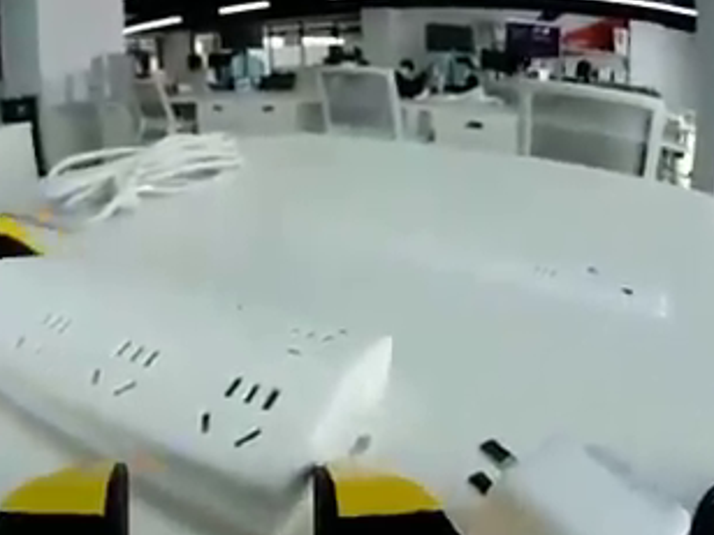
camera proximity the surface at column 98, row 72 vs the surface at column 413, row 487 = The surface at column 413, row 487
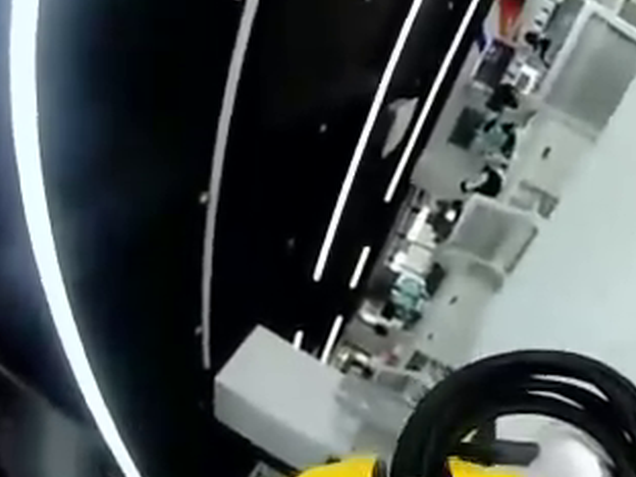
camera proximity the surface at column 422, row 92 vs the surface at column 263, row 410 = The surface at column 263, row 410
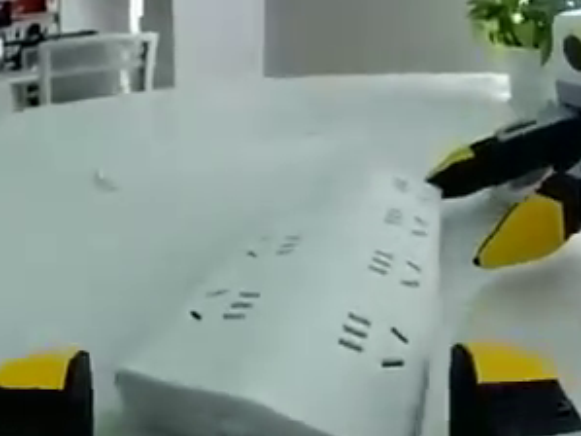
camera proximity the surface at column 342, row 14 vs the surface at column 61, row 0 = The surface at column 342, row 14
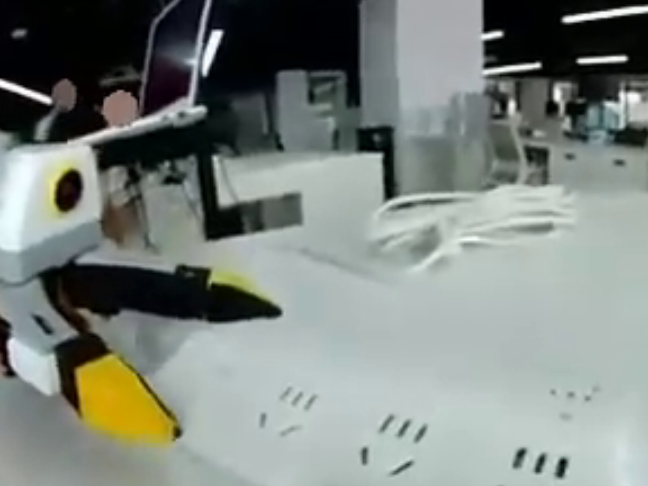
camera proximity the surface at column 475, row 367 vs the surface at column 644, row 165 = The surface at column 475, row 367
